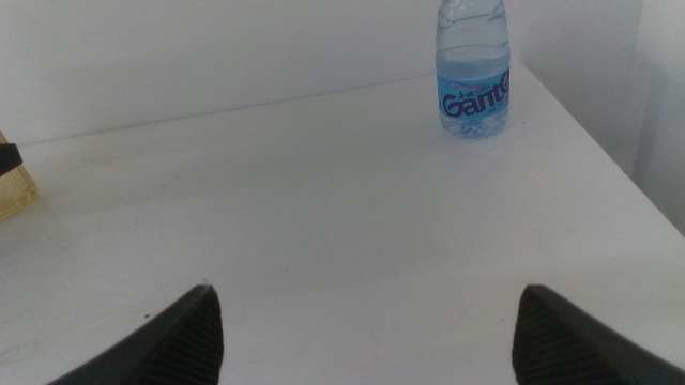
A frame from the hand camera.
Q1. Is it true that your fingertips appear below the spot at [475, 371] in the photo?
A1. no

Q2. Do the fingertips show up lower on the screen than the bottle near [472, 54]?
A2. yes

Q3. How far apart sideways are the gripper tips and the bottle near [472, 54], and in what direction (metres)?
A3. right 0.104

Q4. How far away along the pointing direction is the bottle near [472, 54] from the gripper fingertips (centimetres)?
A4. 33.5

